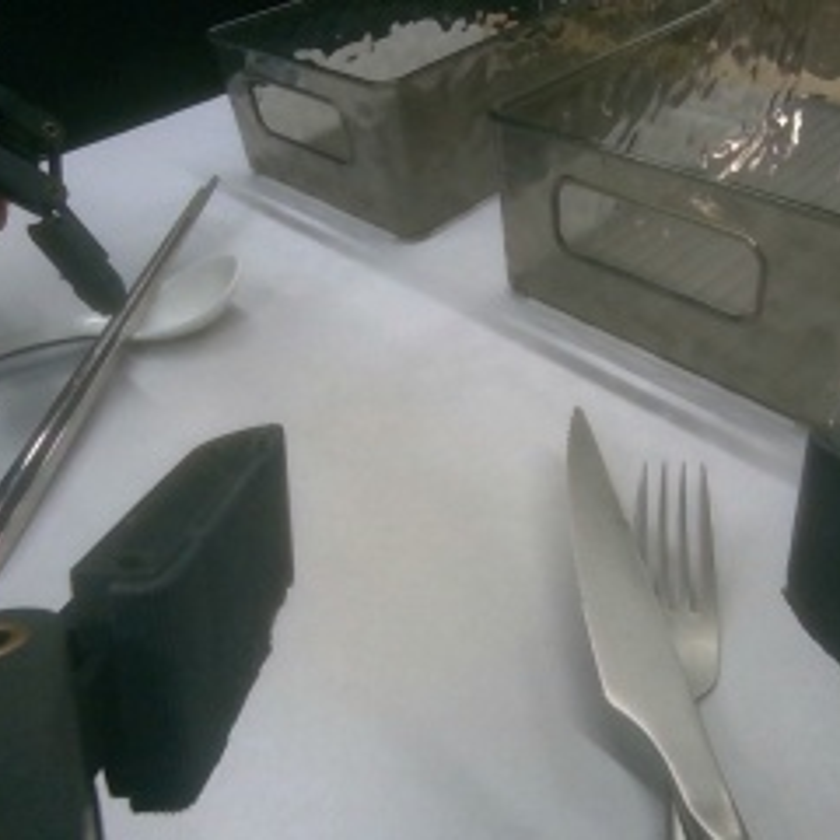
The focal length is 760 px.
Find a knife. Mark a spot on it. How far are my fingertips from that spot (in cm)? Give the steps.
Where the fingertips would meet: at (531, 464), depth ≈ 11.2 cm
Knife: at (645, 687), depth ≈ 17.6 cm
Ahead = object depth - fingertip depth = 17.6 - 11.2 = 6.4 cm
Right of the fingertips ≈ 3.2 cm
Down from the fingertips ≈ 5.6 cm
Total distance = √(ahead² + right² + down²) = √(6.4² + 3.2² + 5.6²) = 9.1 cm
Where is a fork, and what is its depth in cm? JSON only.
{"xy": [680, 568], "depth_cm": 21.5}
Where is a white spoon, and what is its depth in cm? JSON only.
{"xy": [190, 299], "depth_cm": 33.4}
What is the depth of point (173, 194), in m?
0.43
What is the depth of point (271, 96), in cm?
38.2
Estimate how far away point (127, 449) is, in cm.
27.7
